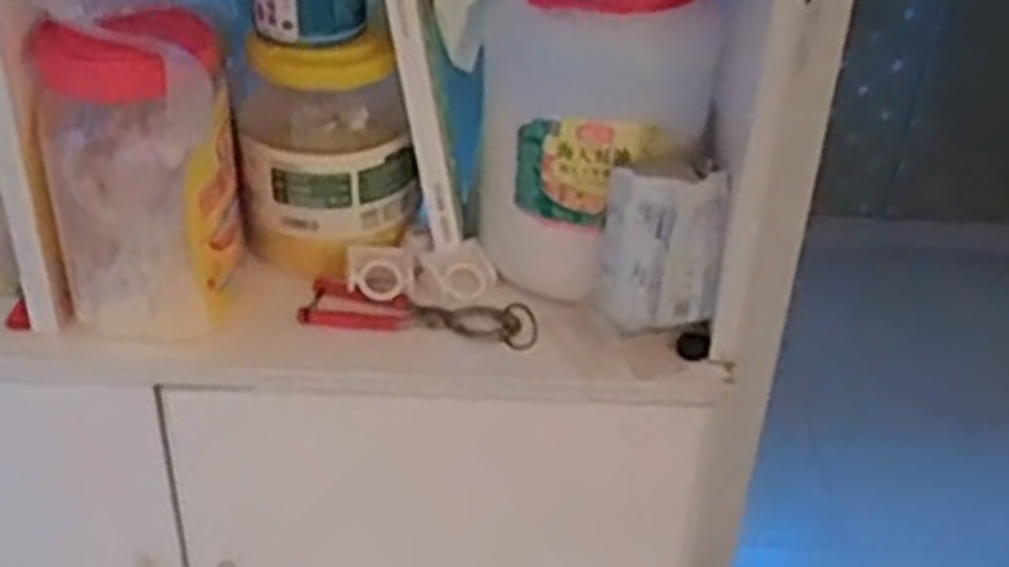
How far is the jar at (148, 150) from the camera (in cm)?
81.6
